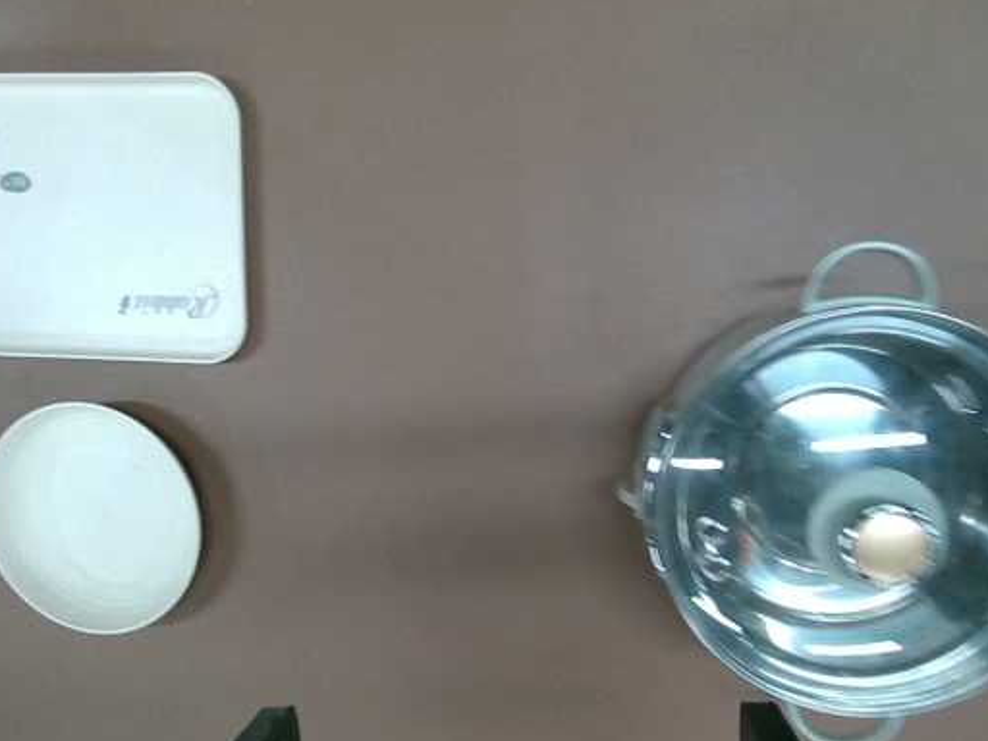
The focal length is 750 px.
**Would you say the plate at pixel (87, 518) is wider than 20 inches?**
no

**What distance is the plate at pixel (87, 518) from the camera at? Answer in a sentence.**
The range from the camera to the plate at pixel (87, 518) is 25.3 inches.

**What distance separates the tray at pixel (93, 215) from the camera? Answer in a sentence.**
The z-distance from the camera to the tray at pixel (93, 215) is 23.4 inches.

